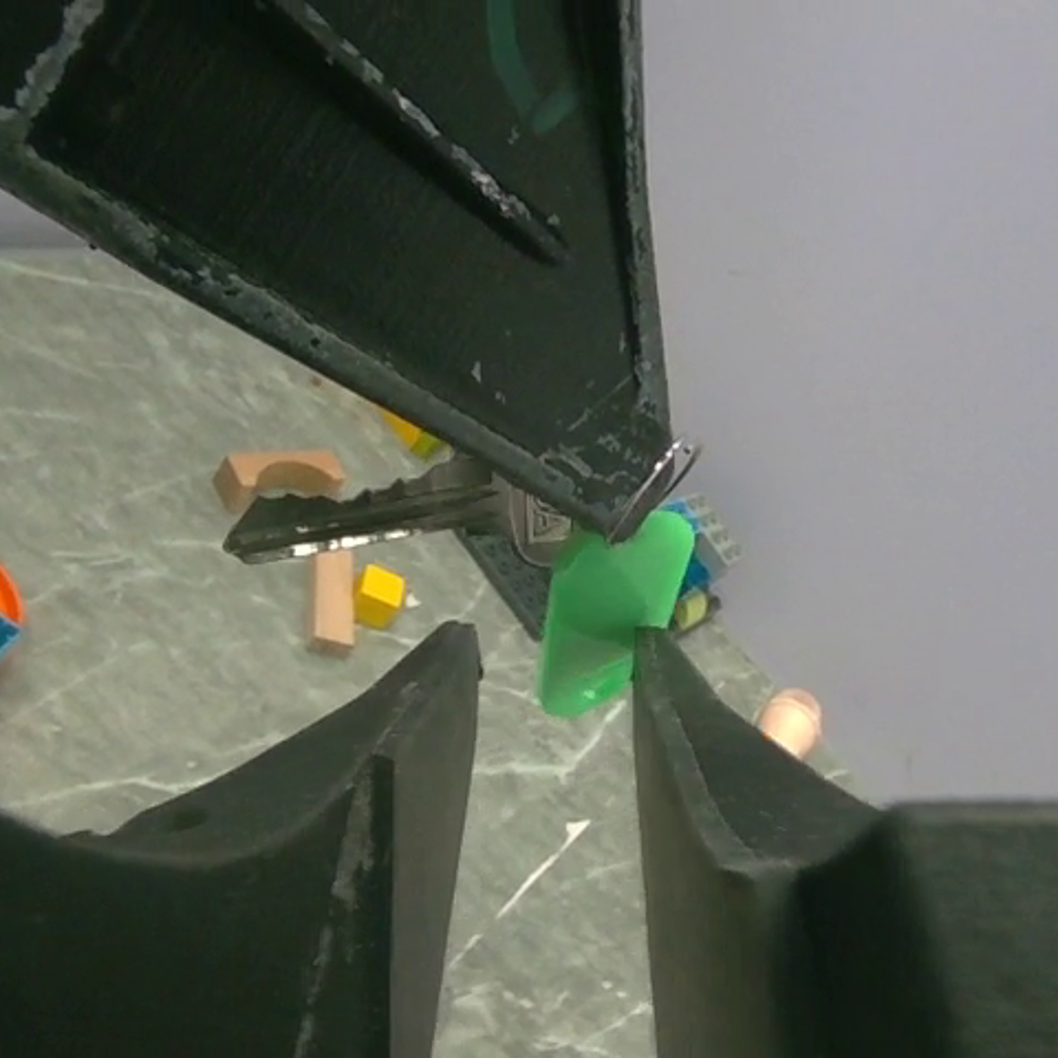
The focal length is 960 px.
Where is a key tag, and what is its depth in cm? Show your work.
Position in the image: (618, 578)
Edges: (549, 591), (653, 627)
Span in the image = √((653 - 549)² + (627 - 591)²) = 110 px
Physical span ≈ 1.5 cm
Distance from the camera = focal length × physical span / span in the image = 960 × 1.5 / 110 = 13.1 cm
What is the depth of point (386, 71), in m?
0.09
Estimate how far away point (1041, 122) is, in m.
0.61
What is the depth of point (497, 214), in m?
0.10
